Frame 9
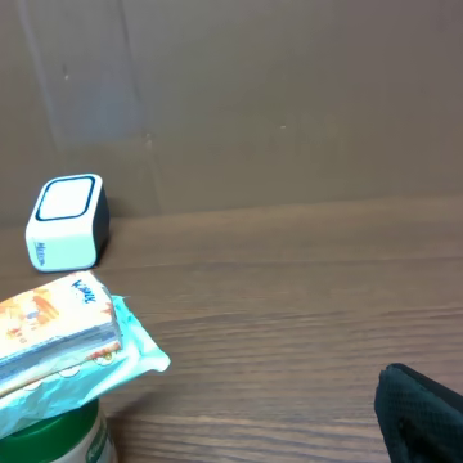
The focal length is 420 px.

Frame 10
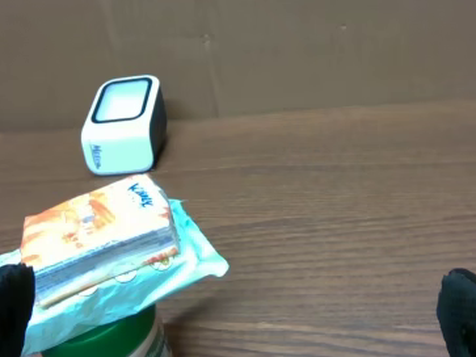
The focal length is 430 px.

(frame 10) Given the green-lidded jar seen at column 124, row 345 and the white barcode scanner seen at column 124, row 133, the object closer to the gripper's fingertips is the green-lidded jar.
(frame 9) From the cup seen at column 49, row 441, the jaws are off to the right as seen in the photo.
